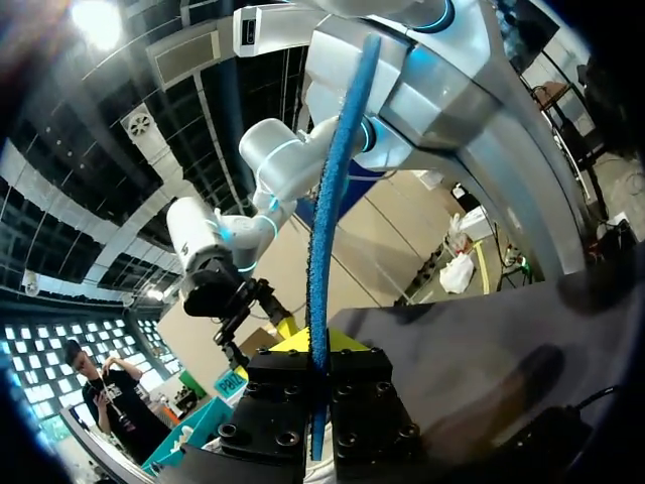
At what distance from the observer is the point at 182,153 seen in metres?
3.997

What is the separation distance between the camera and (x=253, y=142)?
392 mm

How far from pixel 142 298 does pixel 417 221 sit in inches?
327.74

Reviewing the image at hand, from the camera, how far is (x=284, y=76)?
3953 millimetres

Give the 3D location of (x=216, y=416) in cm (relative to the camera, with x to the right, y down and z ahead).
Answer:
(-32.0, 52.0, 43.7)

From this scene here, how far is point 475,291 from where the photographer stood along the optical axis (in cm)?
133.3

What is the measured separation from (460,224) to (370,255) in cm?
111.0

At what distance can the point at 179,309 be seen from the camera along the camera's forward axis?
204.3cm

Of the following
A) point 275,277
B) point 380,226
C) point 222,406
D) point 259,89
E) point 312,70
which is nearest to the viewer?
point 312,70

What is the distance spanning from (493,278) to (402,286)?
1224mm

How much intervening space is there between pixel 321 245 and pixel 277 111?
619.4cm

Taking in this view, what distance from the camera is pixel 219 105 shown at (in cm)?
372.5

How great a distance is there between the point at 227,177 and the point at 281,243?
188.76 inches

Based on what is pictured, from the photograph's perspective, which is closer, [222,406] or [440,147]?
[440,147]

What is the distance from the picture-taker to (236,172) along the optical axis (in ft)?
19.272

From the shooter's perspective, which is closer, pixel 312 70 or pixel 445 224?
pixel 312 70

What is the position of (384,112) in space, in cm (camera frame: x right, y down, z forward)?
(14.3, -30.1, 39.2)

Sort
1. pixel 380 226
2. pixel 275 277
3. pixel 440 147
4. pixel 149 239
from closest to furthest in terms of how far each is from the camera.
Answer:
pixel 440 147 < pixel 275 277 < pixel 380 226 < pixel 149 239

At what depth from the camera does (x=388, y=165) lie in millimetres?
543

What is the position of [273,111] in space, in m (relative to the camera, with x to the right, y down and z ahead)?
(-1.271, -3.675, 4.826)

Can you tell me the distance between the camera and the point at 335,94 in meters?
0.426

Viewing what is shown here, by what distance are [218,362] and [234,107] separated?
483.4cm

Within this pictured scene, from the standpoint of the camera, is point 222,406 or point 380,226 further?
point 380,226
